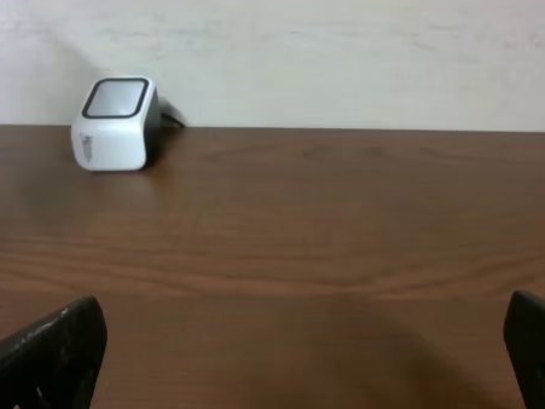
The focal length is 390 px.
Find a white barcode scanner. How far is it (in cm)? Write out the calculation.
Pixel: (116, 125)
Endpoints: (73, 124), (160, 124)
Apparent size = 160 - 73 = 87 px
True size: about 10.3 cm
Depth = focal length * true size / apparent size = 390 * 10.3 / 87 = 46.2 cm
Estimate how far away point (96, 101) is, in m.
0.485
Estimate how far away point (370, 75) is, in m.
0.555
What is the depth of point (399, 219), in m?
0.399
